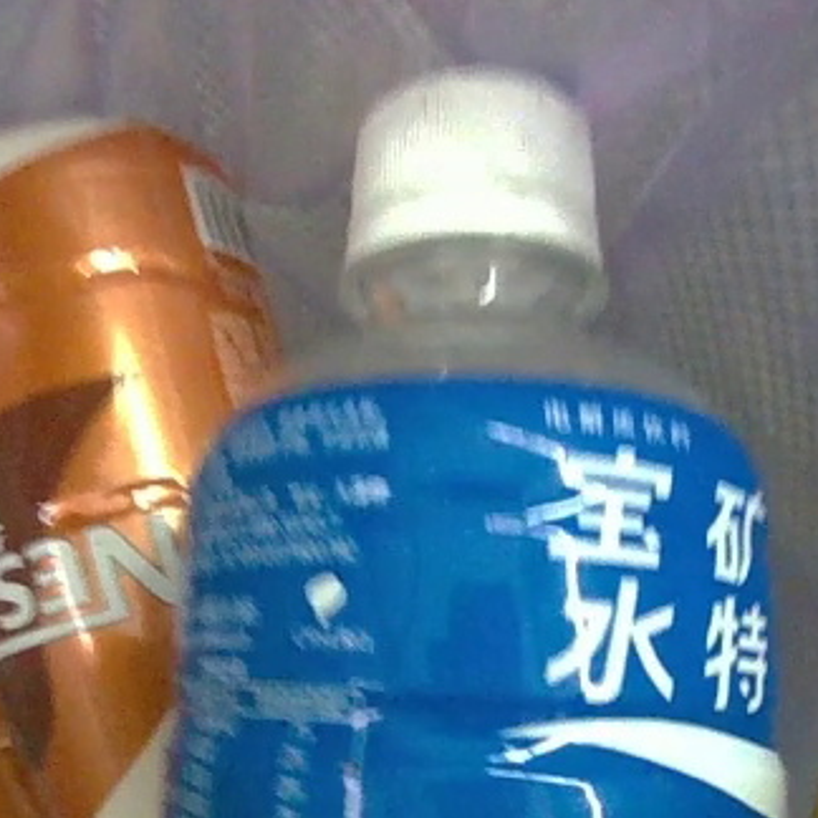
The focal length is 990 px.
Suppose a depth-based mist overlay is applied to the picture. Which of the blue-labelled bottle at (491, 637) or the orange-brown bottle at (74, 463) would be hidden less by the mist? The blue-labelled bottle
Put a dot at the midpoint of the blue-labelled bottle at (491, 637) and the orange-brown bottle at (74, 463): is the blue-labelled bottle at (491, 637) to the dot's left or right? Right
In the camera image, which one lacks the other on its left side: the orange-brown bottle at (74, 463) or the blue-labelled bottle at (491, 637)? The orange-brown bottle
